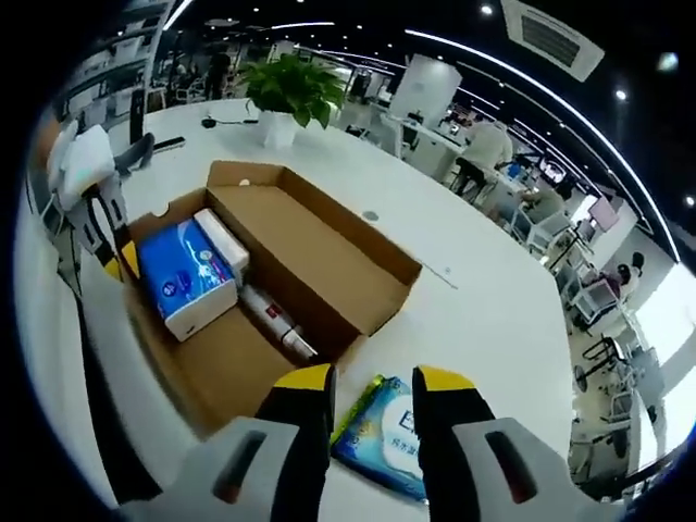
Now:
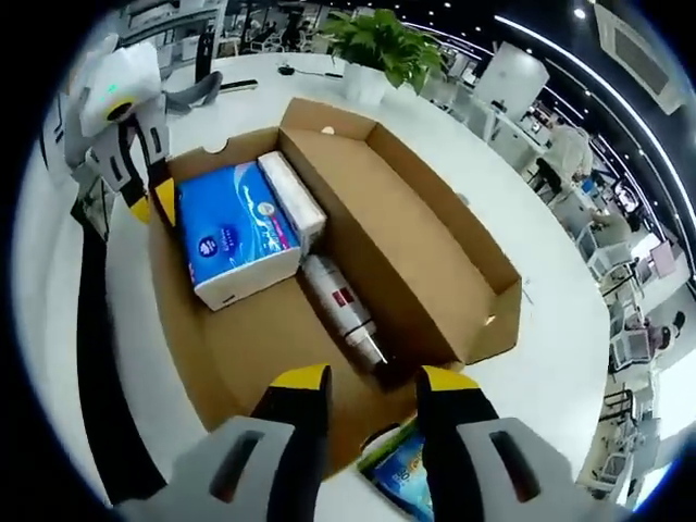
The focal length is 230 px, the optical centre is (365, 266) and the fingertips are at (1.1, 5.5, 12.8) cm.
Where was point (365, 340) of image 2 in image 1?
[297, 340]
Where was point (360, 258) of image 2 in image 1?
[279, 279]
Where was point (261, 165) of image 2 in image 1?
[197, 221]
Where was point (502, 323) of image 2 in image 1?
[400, 302]
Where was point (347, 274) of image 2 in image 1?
[273, 293]
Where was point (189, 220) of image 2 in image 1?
[152, 271]
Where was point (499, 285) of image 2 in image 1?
[406, 276]
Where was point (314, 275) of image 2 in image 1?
[250, 299]
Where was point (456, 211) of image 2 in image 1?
[355, 227]
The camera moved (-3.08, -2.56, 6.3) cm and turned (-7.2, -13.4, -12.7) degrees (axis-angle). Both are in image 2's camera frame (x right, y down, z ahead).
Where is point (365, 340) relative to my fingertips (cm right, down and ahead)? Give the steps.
In image 1: (297, 340)
Lens distortion: small
With the camera's turn undone = (297, 340) rotated by (7.2, 13.4, 12.7) degrees = (343, 297)
Disparity in y = 297 − 340 = -43 px
Pixels from centre = 297 − 266 = 31 px
Depth = (focal length × move down − pixels from centre × move ahead) / disparity = (230 × (-2.56) − 31 × 6.3) / (-43) = (-588.8 − 195.3) / (-43) = -784.1 / (-43) = 18.2 cm
Right of the camera ≈ 0.0 cm
Down from the camera ≈ 6.1 cm
From the fingertips = (right, down, depth) − fingertips = (0.0, 6.1, 18.2) − (1.1, 5.5, 12.8) = (-1.1, 0.6, 5.4) cm
Between the fingers? no
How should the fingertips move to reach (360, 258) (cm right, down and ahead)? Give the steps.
In image 1: (279, 279)
Lens distortion: too large to triangulate
Depth ≈ 18.4 cm
Right of the camera = (x − centre x) × depth / focal length = (360 − 365) × 18.4 / 230 = -0.4 cm
Down from the camera = (y − centre y) × depth / focal length = (258 − 266) × 18.4 / 230 = -0.6 cm
From the fingertips = (right, down, depth) − fingertips = (-0.4, -0.6, 18.4) − (1.1, 5.5, 12.8) = (-1.5, -6.1, 5.6) cm
Between the fingers? no
